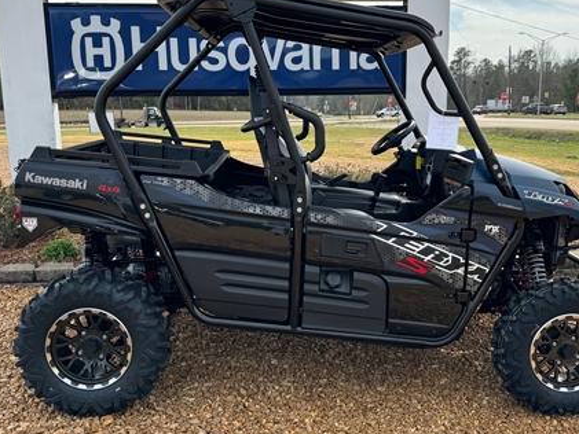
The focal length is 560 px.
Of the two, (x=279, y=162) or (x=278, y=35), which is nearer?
(x=279, y=162)

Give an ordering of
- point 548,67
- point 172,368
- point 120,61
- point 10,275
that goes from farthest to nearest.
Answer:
point 548,67 > point 120,61 > point 10,275 > point 172,368

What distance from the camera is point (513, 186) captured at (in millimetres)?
2703

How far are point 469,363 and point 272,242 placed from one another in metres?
1.47

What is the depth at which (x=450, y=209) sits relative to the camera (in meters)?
2.69

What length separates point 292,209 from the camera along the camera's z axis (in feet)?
8.68

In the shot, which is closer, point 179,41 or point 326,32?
point 326,32

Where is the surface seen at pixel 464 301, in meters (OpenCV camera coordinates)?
(0.87, 0.42, 2.74)

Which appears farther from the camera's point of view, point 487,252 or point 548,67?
point 548,67

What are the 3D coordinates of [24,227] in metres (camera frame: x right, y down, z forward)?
(-1.27, 0.05, 2.76)

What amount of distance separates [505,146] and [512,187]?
18.2 metres

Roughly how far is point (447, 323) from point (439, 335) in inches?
3.0

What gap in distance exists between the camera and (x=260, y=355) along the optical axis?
3.33 metres

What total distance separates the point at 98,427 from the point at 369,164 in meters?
9.59

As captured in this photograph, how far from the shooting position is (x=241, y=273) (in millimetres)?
2755

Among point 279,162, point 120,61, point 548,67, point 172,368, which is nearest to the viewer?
point 279,162

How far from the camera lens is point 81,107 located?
5.76 meters

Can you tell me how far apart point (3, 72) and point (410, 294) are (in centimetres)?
454

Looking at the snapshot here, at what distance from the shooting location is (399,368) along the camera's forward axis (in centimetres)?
319

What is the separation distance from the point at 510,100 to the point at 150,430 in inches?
2581

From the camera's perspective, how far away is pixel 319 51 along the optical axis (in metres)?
5.64

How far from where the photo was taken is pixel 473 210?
2671mm

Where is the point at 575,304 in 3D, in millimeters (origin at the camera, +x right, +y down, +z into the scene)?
(1392, 425, 2667)
